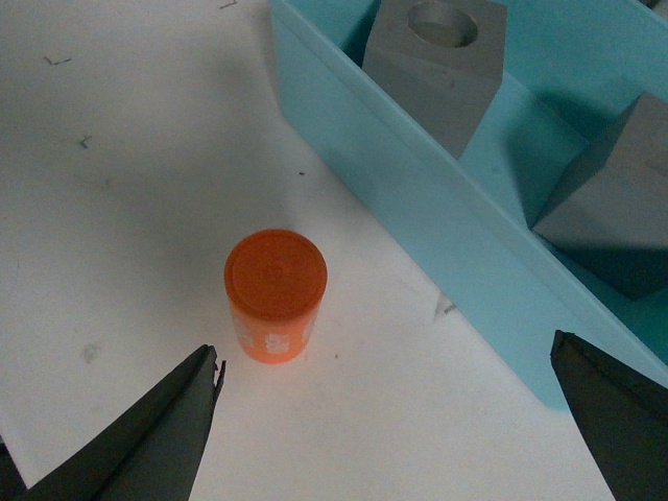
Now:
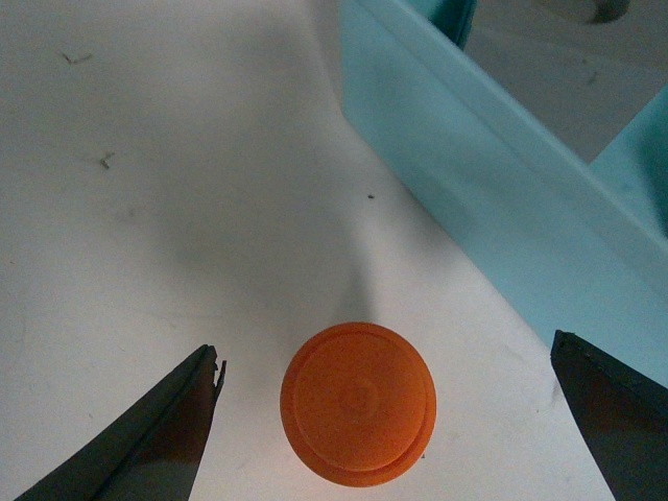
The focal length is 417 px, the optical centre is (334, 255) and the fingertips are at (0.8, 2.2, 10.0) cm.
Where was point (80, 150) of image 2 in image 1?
[62, 133]
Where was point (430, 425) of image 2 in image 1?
[321, 289]
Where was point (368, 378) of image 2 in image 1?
[283, 261]
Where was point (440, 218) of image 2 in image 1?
[354, 190]
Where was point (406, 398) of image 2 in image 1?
[307, 274]
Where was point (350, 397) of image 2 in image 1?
[270, 271]
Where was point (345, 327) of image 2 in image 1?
[270, 232]
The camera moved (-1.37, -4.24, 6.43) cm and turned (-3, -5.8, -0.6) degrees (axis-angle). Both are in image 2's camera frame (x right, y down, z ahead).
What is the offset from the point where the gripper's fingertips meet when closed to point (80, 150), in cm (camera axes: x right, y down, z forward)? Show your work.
Same point in image 1: (62, 133)
Lens distortion: small
Without the rotation = (62, 133) rotated by (3, 5.8, 0.6) degrees = (116, 114)
Disparity in x = 116 - 80 = 36 px
Pixels from centre = 116 - 334 = -218 px
Depth = (focal length · move right - pixels from centre · move ahead) / disparity = (417 · (-1.37) - (-218) · 6.43) / 36 = (-571.29 - (-1401.74)) / 36 = 830.45 / 36 = 23.1 cm
Right of the camera ≈ -14.3 cm
Down from the camera ≈ -5.8 cm
From the fingertips = (right, down, depth) - fingertips = (-14.3, -5.8, 23.1) - (0.8, 2.2, 10.0) = (-15.1, -8.0, 13.1) cm
Between the fingers? no
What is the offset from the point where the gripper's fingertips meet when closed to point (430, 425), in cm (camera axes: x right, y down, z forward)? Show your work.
Same point in image 1: (321, 289)
Lens distortion: small
Without the rotation = (321, 289) rotated by (3, 5.8, 0.6) degrees = (363, 267)
Disparity in y = 267 - 425 = -158 px
Pixels from centre = 267 - 255 = 12 px
Depth = (focal length · move down - pixels from centre · move ahead) / disparity = (417 · (-4.24) - 12 · 6.43) / (-158) = (-1768.08 - 77.16) / (-158) = -1845.24 / (-158) = 11.7 cm
Right of the camera = (x - centre x) · depth / focal length = (430 - 334) · 11.7 / 417 = 2.7 cm
Down from the camera = (y - centre y) · depth / focal length = (425 - 255) · 11.7 / 417 = 4.8 cm
From the fingertips = (right, down, depth) - fingertips = (2.7, 4.8, 11.7) - (0.8, 2.2, 10.0) = (1.9, 2.6, 1.7) cm
Between the fingers? no
